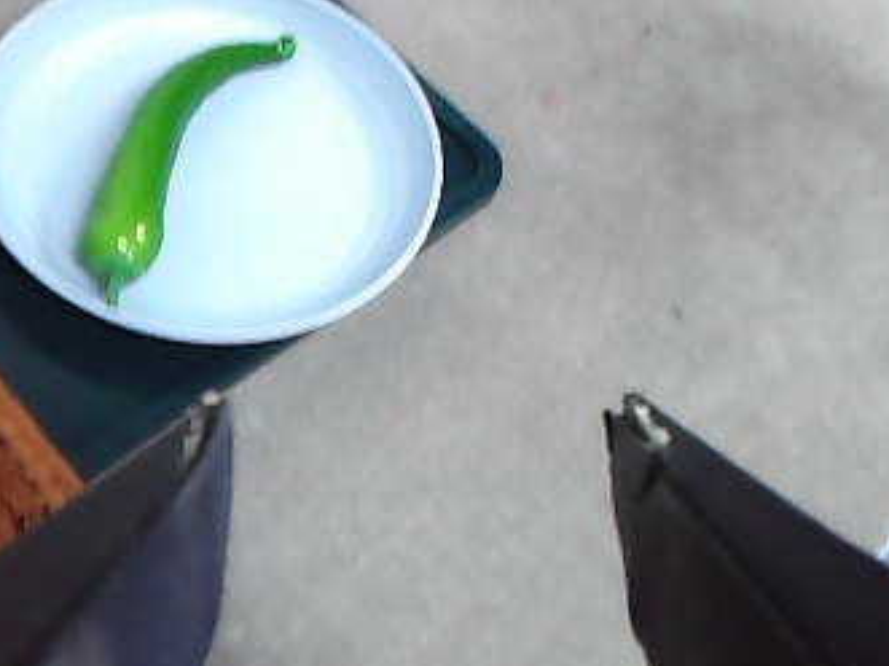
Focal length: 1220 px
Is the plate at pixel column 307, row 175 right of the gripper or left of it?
Looks like left.
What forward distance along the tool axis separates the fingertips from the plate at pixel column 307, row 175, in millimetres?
The plate at pixel column 307, row 175 is 400mm ahead.
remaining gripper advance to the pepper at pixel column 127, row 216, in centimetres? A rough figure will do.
Looks like 34cm.
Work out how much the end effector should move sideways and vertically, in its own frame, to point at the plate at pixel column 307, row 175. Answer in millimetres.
It's 53mm to the left and 113mm down in the gripper's frame.
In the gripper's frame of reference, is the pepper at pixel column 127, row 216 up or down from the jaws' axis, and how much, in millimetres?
You'd move 108mm down.
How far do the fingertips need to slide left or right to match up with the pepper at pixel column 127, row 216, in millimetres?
Just about 120mm to the left.
